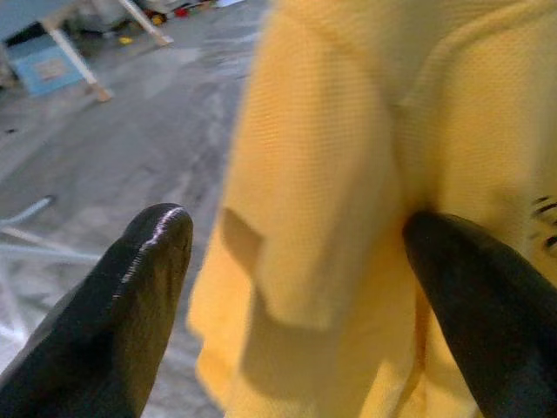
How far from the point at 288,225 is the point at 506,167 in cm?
5.5

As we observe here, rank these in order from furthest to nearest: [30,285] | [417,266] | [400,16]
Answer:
[30,285] → [417,266] → [400,16]

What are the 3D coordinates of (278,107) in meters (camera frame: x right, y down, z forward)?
(-0.001, -0.022, 0.076)

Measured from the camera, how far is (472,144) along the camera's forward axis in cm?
8.6

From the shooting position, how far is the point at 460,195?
92 mm

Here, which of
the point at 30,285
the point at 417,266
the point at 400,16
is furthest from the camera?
the point at 30,285

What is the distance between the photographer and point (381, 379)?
120 millimetres

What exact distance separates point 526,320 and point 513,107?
1.86 inches

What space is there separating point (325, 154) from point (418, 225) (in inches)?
1.32

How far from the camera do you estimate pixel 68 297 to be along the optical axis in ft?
0.21

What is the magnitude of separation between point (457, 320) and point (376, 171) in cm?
3.7

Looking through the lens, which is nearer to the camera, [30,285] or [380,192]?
[380,192]

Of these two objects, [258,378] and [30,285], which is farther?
[30,285]

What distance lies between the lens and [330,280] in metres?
0.09

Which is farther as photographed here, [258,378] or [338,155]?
[258,378]

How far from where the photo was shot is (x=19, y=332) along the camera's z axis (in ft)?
2.65

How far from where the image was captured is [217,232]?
0.370 feet

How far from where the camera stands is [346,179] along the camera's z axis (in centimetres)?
7.7

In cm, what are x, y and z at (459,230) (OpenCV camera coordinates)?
(4.1, 0.5, 8.0)

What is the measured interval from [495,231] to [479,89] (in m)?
0.04

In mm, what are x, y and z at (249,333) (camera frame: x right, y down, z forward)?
(-9, 33, 94)

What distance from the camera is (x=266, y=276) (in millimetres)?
87
